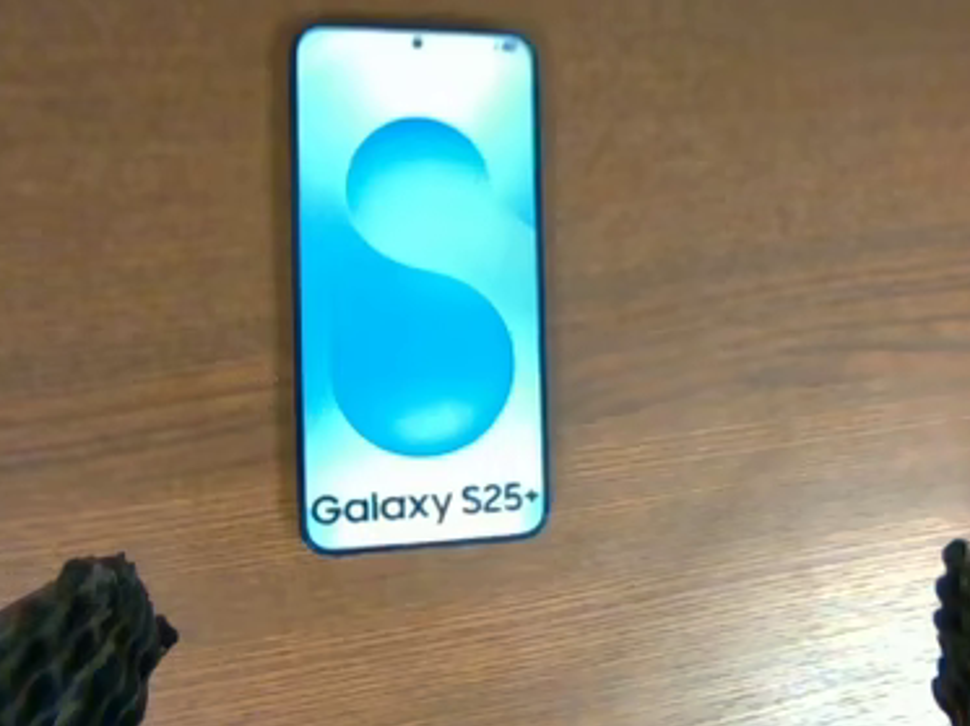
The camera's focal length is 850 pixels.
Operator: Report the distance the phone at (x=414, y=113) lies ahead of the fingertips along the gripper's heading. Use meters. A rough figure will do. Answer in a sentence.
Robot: The axial distance from the jaws to the phone at (x=414, y=113) is 0.19 m.
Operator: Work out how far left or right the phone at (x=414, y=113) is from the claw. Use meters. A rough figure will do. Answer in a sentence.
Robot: For the fingers to line up with the phone at (x=414, y=113), the hand should shift 0.04 m left.
